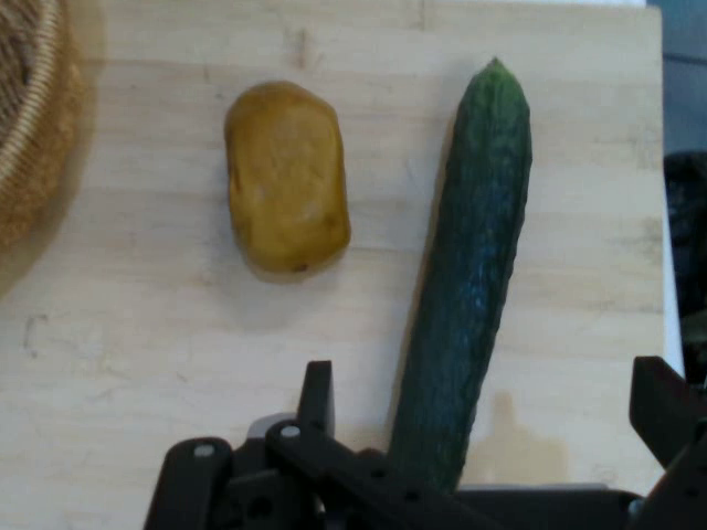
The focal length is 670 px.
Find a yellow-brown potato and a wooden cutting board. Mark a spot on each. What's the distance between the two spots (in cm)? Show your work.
Yellow-brown potato: at (288, 178), depth ~ 29.7 cm
Wooden cutting board: at (134, 366), depth ~ 33.6 cm
Gap in the image plane ~ 12.0 cm
Depth gap = 33.6 - 29.7 = 3.9 cm
Distance = sqrt(gap in the image plane**2 + depth gap**2) = sqrt(12.0**2 + 3.9**2) = 12.6 cm
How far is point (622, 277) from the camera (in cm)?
33.5
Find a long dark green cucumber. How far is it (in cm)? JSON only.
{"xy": [470, 287], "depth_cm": 29.8}
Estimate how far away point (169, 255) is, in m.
0.346
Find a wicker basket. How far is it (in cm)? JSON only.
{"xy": [33, 133], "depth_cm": 28.4}
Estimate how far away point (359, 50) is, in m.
0.364
